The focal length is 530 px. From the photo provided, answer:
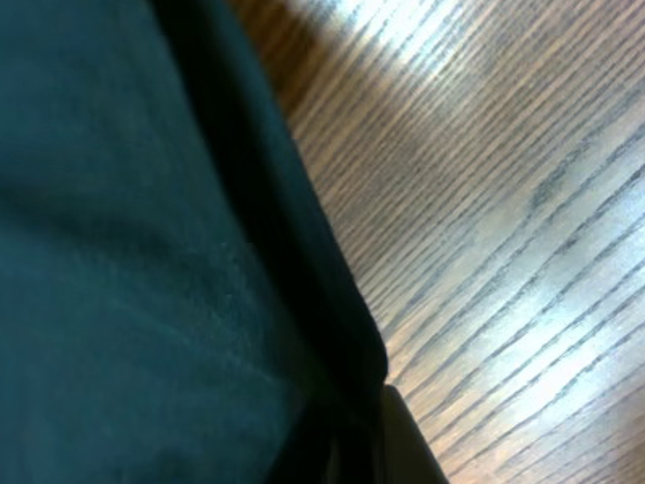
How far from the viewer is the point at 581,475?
213mm

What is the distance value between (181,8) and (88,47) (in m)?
0.038

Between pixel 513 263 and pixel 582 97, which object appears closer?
pixel 582 97

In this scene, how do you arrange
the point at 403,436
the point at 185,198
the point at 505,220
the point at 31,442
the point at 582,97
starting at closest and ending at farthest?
the point at 403,436 < the point at 582,97 < the point at 505,220 < the point at 185,198 < the point at 31,442

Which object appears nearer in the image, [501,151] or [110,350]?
[501,151]

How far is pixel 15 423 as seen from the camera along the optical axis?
0.872 feet

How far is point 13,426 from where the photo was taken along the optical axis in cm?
26.7

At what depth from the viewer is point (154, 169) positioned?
19.8 cm

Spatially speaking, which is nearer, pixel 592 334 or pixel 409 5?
pixel 409 5

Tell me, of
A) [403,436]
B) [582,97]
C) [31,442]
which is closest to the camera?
[403,436]

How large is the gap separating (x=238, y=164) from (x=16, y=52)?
0.088 m

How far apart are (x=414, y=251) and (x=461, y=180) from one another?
0.104 feet

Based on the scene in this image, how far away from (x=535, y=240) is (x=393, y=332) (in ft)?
0.214

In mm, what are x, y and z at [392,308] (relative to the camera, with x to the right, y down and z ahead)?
(27, 25, 203)

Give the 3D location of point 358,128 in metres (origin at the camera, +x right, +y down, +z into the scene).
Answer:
(0.012, -0.039, 0.177)

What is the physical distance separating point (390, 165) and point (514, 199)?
44mm

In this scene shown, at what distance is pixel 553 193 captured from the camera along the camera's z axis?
170 mm

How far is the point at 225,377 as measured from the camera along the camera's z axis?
22.2cm

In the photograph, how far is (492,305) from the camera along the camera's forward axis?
7.54 inches

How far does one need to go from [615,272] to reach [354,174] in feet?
0.317

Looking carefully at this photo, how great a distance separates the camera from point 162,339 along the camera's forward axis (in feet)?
0.735

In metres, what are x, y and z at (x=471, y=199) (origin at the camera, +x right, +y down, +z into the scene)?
(0.051, -0.015, 0.177)

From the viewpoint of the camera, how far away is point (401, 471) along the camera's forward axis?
62mm
